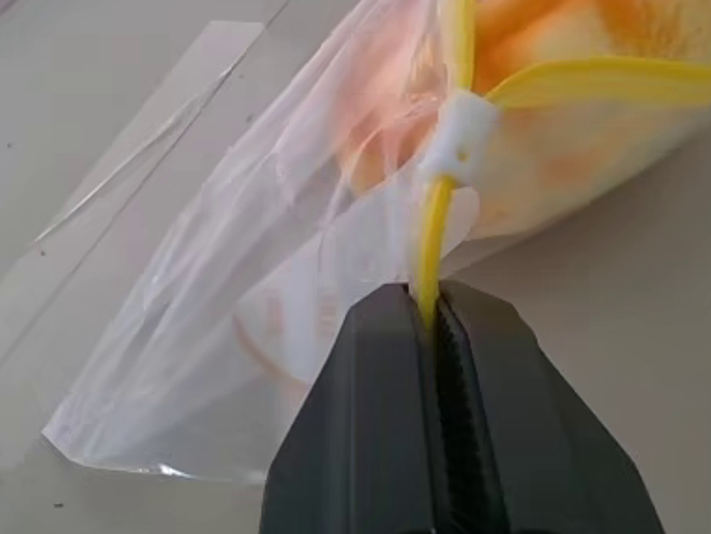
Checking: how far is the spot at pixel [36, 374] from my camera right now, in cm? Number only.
21.2

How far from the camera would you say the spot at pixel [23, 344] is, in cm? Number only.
22.3

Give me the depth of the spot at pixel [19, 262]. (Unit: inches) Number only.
9.8

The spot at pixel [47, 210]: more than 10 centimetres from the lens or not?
yes

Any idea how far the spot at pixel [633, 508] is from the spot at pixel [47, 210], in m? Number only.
0.241

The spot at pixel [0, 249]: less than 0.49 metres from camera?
yes

